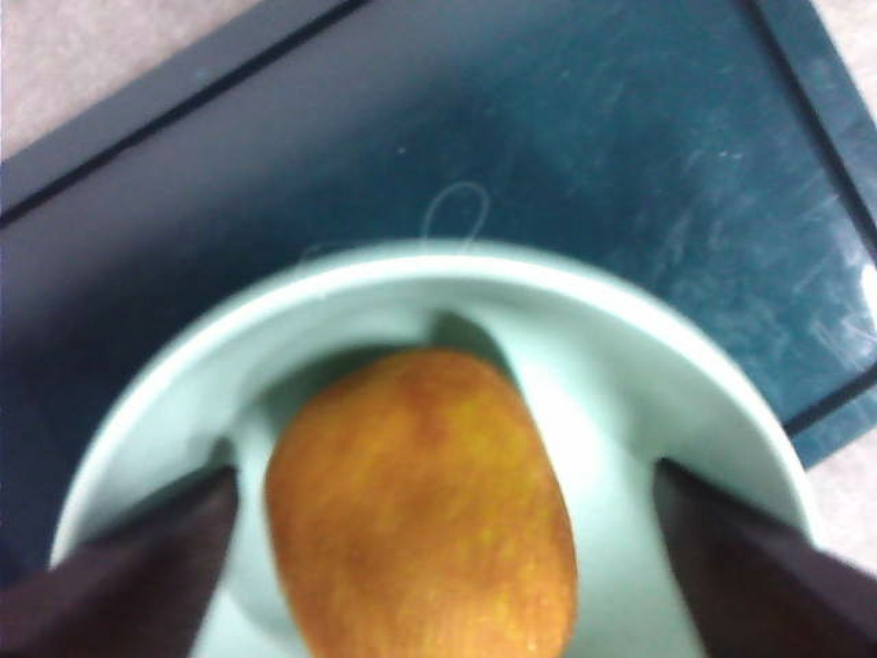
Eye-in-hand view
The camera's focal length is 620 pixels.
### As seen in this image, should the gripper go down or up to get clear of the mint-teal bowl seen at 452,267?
down

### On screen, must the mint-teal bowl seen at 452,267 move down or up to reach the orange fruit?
down

